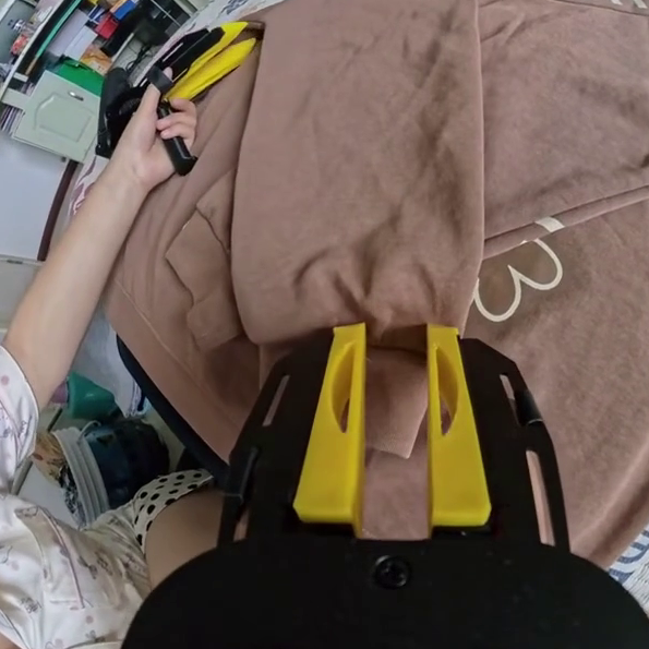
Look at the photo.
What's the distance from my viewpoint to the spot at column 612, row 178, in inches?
~6 inches
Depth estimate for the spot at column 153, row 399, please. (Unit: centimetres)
~44 centimetres
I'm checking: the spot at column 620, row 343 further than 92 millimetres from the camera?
yep
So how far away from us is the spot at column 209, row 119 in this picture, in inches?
~14 inches
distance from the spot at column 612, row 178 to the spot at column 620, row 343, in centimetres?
~13 centimetres
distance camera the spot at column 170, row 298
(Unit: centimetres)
~37 centimetres
